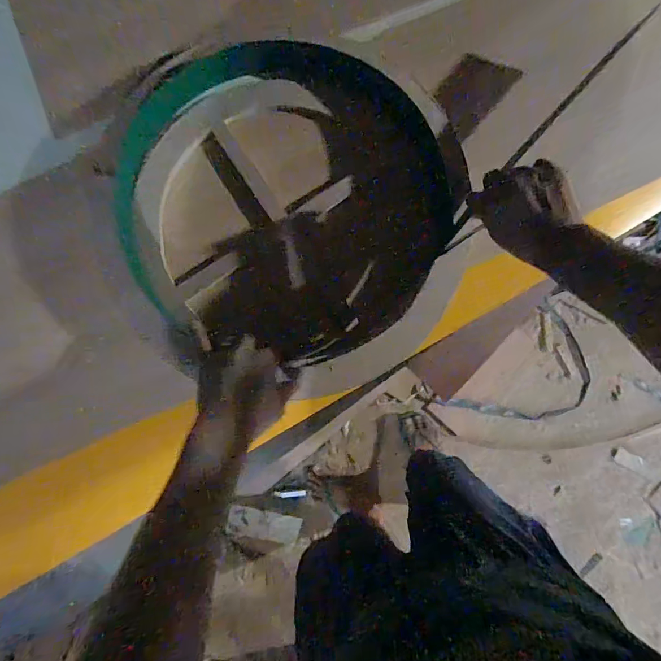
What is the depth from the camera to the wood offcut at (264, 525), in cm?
131.1
